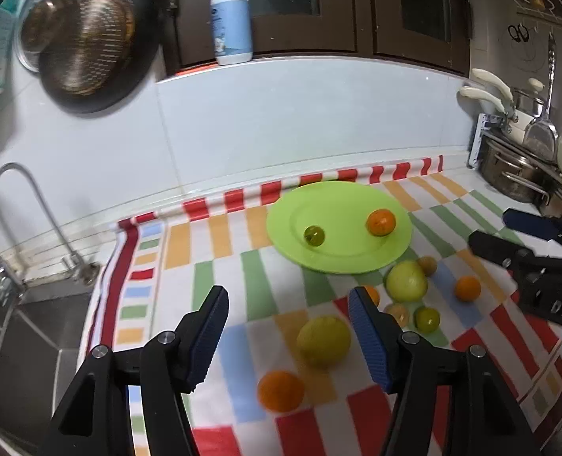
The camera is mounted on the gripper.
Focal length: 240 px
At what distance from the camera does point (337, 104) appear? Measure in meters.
Point (337, 104) appears at a camera distance of 0.376 meters.

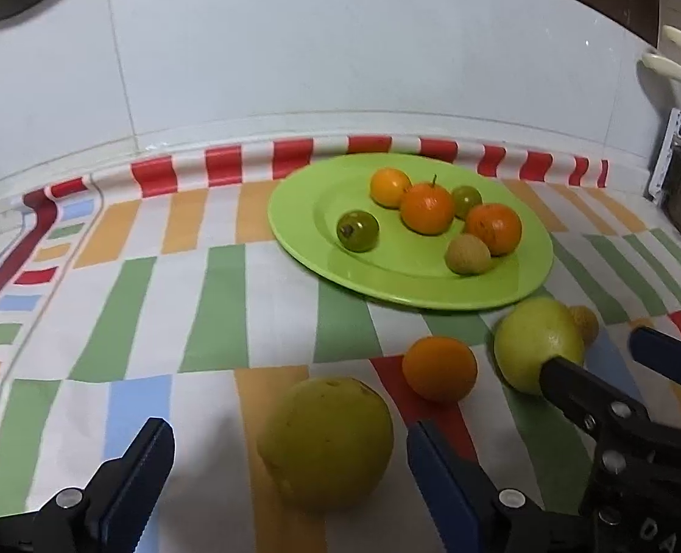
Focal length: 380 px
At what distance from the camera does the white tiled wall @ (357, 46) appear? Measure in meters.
The white tiled wall @ (357, 46) appears at a camera distance of 0.307 meters.

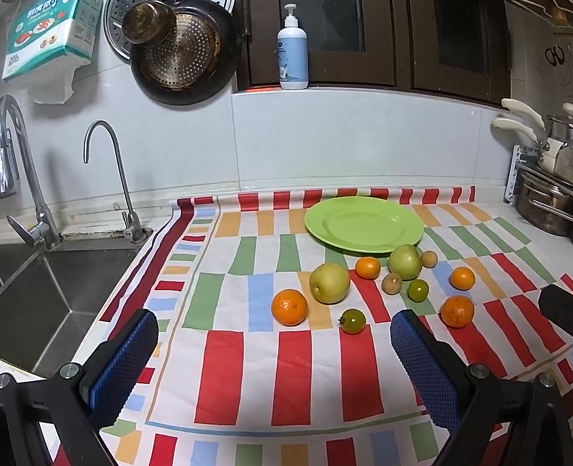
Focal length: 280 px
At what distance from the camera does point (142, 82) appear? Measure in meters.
Point (142, 82) appears at a camera distance of 0.443 meters.

